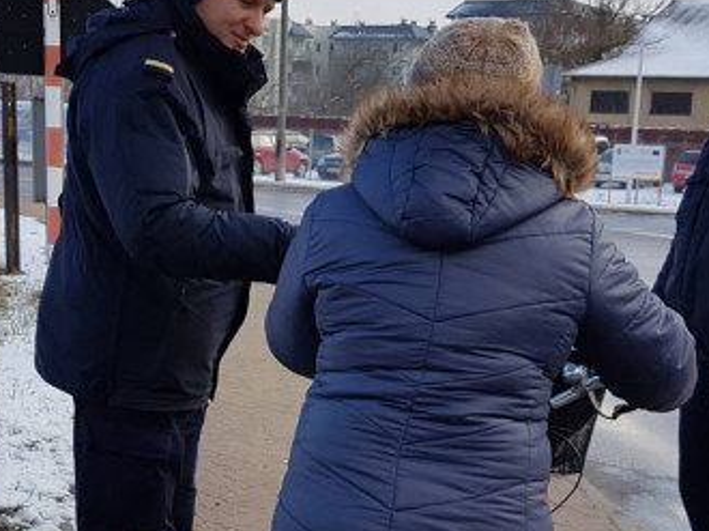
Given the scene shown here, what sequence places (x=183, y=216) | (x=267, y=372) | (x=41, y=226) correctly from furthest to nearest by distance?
(x=41, y=226) > (x=267, y=372) > (x=183, y=216)

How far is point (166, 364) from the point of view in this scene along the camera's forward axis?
280 centimetres

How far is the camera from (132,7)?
2.83m

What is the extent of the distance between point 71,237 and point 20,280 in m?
9.11

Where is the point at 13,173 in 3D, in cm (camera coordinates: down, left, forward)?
(-94, 344, 1119)

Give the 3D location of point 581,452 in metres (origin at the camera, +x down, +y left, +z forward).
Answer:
(0.44, -0.53, 2.68)

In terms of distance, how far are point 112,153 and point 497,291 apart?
1096mm

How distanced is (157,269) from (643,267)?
534 inches

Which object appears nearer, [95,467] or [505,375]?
[505,375]

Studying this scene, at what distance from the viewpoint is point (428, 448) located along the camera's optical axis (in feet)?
6.06

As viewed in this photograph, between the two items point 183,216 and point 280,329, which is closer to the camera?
point 280,329

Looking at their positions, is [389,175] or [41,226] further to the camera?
[41,226]

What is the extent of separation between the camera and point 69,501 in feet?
16.0

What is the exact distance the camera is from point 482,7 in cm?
7020

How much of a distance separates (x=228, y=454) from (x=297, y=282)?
171 inches

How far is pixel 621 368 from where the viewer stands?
201 cm

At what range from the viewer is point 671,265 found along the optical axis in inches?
161

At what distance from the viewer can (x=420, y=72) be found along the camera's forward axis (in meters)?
2.09

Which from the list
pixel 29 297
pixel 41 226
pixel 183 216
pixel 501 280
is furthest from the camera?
pixel 41 226

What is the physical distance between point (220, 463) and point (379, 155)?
14.1ft

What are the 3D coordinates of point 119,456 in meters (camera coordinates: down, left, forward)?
(0.49, 0.61, 2.83)

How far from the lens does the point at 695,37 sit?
55.4 metres

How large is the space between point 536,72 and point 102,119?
3.39 feet
